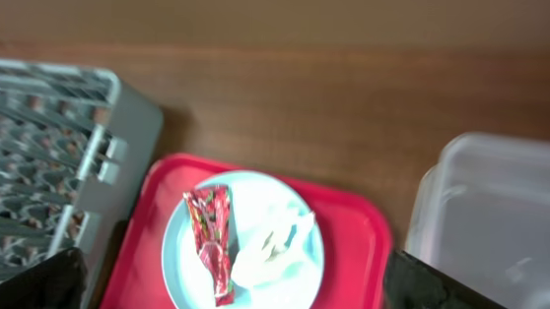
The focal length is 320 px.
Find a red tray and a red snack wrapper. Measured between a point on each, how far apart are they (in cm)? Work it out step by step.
Red tray: at (352, 224), depth ≈ 35.2 cm
Red snack wrapper: at (208, 201), depth ≈ 38.7 cm
Difference across the image ≈ 16.3 cm
Depth difference = 38.7 - 35.2 = 3.5 cm
Total distance = √(difference across the image² + depth difference²) = √(16.3² + 3.5²) = 16.7 cm
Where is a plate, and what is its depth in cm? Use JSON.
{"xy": [278, 303], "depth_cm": 34.2}
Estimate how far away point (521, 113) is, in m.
0.342
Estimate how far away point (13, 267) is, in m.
0.440
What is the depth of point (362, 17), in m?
0.361
